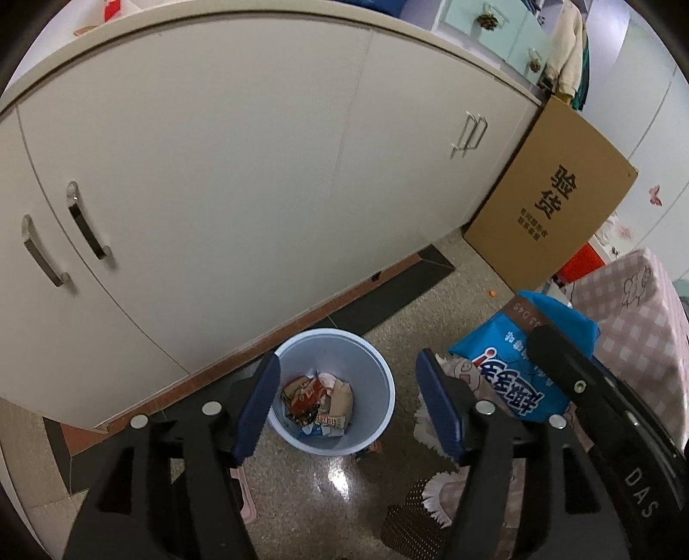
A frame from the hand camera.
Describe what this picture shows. A black gripper holds a blue package above a speckled floor, with a round pale bin holding crumpled wrappers, white cabinets, a brown box and a checked cloth around it.
Based on this photo, what's the distance between the cardboard sheet at pixel 556,202 and the cabinet at pixel 241,181 in mm? Format: JSON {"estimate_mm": 1072}
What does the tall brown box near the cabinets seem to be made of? It seems to be made of cardboard.
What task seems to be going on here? Throwing away a package
